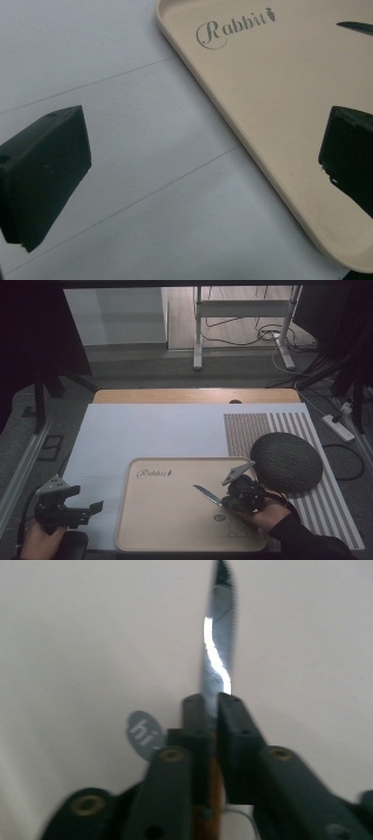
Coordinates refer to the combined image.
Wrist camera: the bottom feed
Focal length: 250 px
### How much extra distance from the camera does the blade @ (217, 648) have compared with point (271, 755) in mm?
The blade @ (217, 648) is farther by 72 millimeters.

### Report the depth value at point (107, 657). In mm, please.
Its depth is about 147 millimeters.

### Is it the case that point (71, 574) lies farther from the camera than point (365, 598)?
yes

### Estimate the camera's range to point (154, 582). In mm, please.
Roughly 153 millimeters.

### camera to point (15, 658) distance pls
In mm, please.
Its depth is about 153 millimeters.

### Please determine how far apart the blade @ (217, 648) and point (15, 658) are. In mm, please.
They're about 122 millimeters apart.

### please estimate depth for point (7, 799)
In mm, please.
Roughly 136 millimeters.

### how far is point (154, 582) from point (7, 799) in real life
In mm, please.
The distance is about 148 millimeters.

